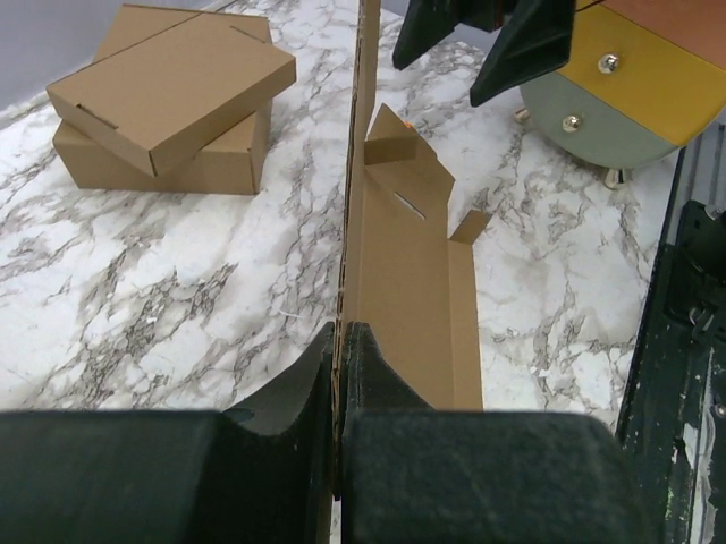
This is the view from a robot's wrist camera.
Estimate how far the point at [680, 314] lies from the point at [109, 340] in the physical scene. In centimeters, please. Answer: 55.4
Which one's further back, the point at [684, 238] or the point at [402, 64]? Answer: point at [684, 238]
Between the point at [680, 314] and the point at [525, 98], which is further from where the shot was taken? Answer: point at [525, 98]
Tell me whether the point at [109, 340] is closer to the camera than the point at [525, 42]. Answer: No
